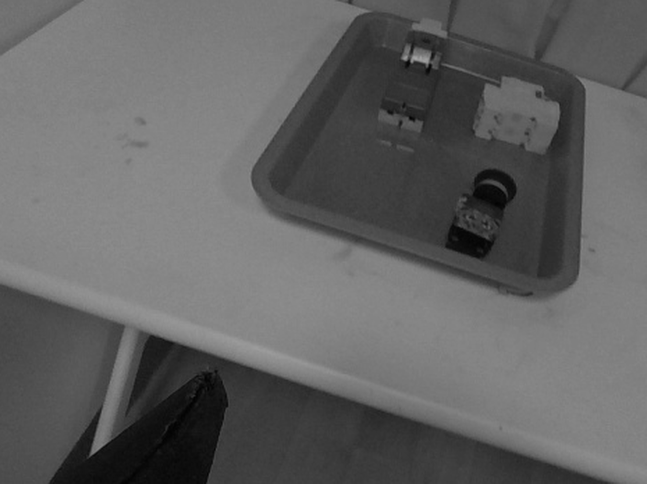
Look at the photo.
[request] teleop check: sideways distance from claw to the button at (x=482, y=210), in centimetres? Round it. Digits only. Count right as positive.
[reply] 6
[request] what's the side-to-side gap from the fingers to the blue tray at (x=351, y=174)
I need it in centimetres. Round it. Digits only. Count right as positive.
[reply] -4
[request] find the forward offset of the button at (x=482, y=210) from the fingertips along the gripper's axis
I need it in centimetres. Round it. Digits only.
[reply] 32
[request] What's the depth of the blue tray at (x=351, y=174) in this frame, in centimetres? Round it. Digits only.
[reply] 48
